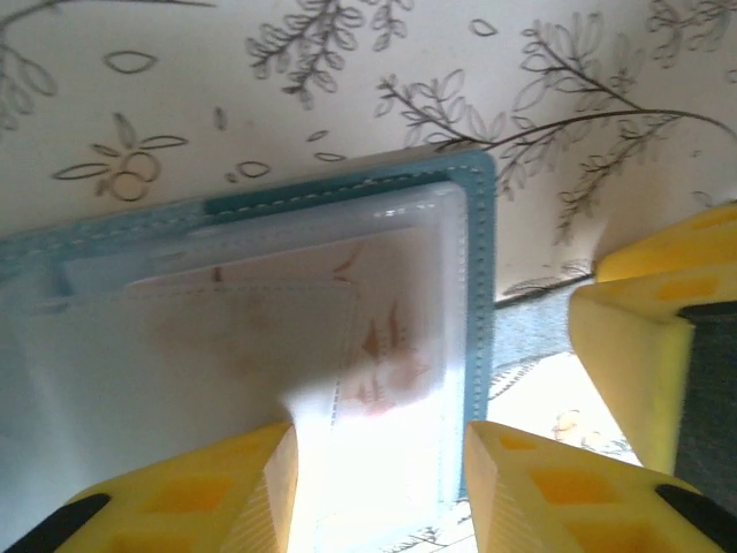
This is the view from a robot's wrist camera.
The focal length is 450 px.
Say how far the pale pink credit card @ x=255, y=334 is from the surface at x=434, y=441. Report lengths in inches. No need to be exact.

roughly 2 inches

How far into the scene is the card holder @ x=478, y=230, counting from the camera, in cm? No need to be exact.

roughly 10 centimetres

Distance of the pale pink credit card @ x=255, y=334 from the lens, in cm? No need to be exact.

roughly 8 centimetres

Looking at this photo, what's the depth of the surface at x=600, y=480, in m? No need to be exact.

roughly 0.07 metres

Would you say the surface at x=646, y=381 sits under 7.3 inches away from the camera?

yes

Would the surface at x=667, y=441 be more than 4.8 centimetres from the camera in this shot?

yes

